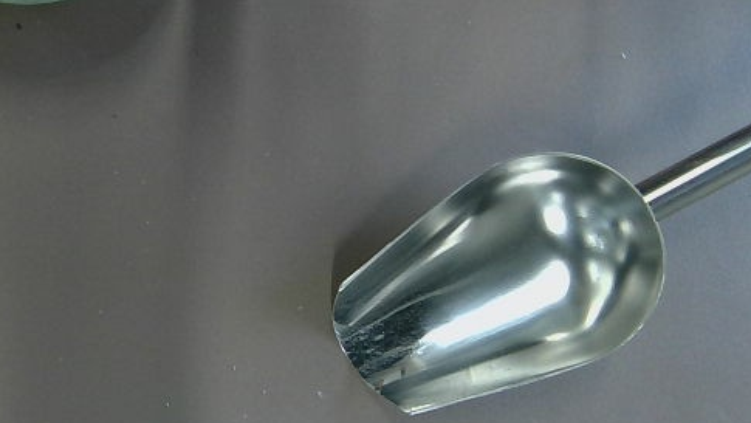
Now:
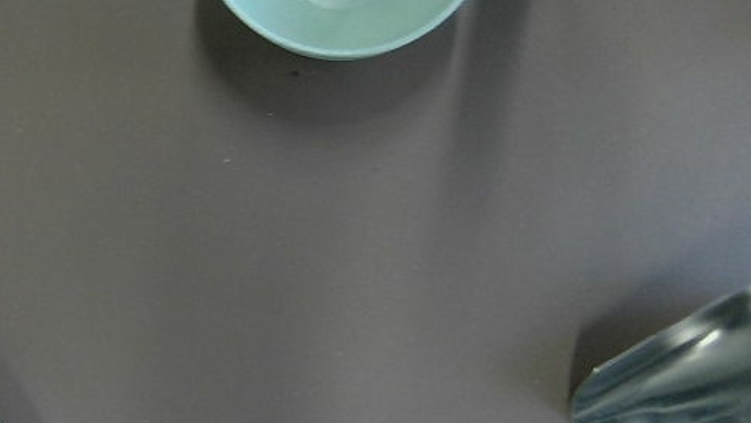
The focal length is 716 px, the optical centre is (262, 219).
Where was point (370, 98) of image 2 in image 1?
[100, 41]
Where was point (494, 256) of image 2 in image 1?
[244, 187]
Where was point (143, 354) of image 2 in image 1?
out of view
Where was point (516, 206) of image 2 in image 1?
[259, 134]
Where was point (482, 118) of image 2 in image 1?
[215, 49]
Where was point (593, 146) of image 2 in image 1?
[328, 63]
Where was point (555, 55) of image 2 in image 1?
out of view
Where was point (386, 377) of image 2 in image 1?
[151, 325]
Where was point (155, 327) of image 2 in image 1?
out of view
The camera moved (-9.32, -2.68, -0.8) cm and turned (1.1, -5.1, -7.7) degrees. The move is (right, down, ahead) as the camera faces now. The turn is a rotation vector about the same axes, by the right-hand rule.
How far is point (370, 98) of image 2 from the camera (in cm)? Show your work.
Same point in image 1: (100, 41)
Lens distortion: small
Without the rotation = (100, 41) rotated by (-1.1, 5.1, 7.7) degrees = (190, 42)
Disparity in x = 190 − 370 = -180 px
Pixels from centre = 190 − 262 = -72 px
Depth = (focal length × move right − pixels from centre × move ahead) ÷ disparity = (716 × (-9.32) − (-72) × (-0.8)) ÷ (-180) = (-6673.12 − 57.6) ÷ (-180) = -6730.72 ÷ (-180) = 37.4 cm
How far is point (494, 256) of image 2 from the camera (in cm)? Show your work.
Same point in image 1: (244, 187)
Lens distortion: small
Without the rotation = (244, 187) rotated by (-1.1, 5.1, 7.7) degrees = (311, 203)
Disparity in x = 311 − 494 = -183 px
Pixels from centre = 311 − 262 = 49 px
Depth = (focal length × move right − pixels from centre × move ahead) ÷ disparity = (716 × (-9.32) − 49 × (-0.8)) ÷ (-183) = (-6673.12 − (-39.2)) ÷ (-183) = -6633.92 ÷ (-183) = 36.3 cm
